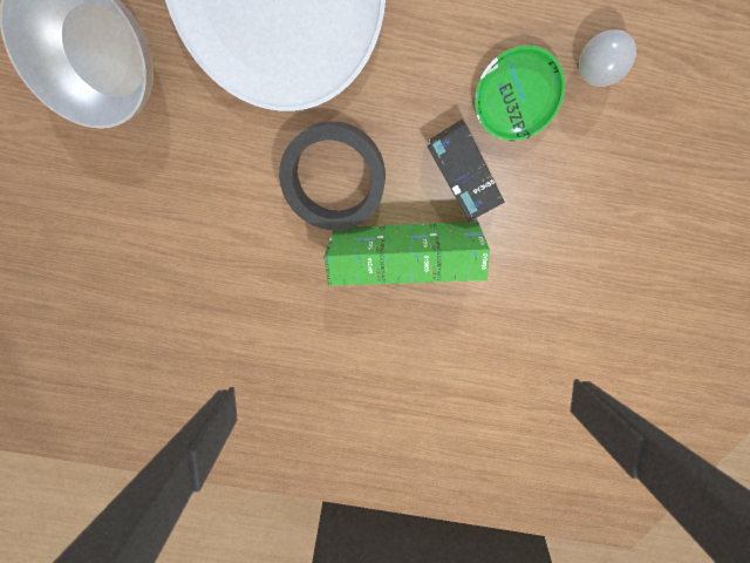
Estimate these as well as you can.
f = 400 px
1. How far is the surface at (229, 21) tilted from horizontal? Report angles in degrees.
0°
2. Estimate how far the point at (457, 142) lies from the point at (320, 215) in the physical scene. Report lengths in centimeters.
15 centimeters
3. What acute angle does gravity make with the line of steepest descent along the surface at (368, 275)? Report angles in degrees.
90°
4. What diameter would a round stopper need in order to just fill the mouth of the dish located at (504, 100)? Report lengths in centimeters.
7 centimeters
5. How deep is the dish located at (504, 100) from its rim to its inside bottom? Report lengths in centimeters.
1 centimeter
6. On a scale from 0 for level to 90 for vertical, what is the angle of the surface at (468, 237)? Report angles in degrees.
90°
